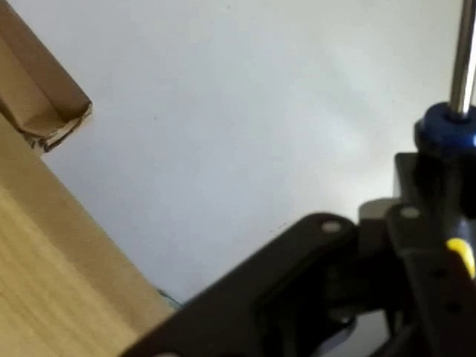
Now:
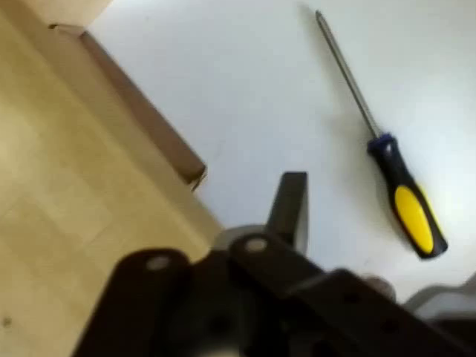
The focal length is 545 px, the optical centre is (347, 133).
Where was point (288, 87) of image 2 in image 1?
[198, 11]
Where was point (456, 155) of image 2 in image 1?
[394, 108]
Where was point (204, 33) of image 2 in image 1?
out of view
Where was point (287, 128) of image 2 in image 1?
[195, 62]
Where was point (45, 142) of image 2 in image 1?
out of view
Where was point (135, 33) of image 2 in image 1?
out of view
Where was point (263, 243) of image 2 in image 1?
on the gripper
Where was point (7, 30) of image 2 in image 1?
out of view
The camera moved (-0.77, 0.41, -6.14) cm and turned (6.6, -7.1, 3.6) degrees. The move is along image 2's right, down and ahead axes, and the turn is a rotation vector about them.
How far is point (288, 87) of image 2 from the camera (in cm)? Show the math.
Same point in image 1: (198, 11)
Lens distortion: small
Without the rotation = (198, 11) rotated by (-6.6, 7.1, -3.6) degrees = (265, 85)
Parallax in x = 265 - 288 = -23 px
Pixels from centre = 265 - 347 = -82 px
Depth = (focal length · move right - pixels from centre · move ahead) / parallax = (545 · (-0.77) - (-82) · (-6.14)) / (-23) = (-419.65 - 503.48) / (-23) = -923.13 / (-23) = 40.1 cm
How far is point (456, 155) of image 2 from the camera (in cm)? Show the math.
Same point in image 1: (394, 108)
Lens distortion: small
Without the rotation = (394, 108) rotated by (-6.6, 7.1, -3.6) degrees = (464, 166)
Parallax in y = 166 - 155 = 11 px
Pixels from centre = 166 - 133 = 33 px
Depth = (focal length · move down - pixels from centre · move ahead) / parallax = (545 · 0.41 - 33 · (-6.14)) / 11 = (223.45 - (-202.62)) / 11 = 426.07 / 11 = 38.7 cm
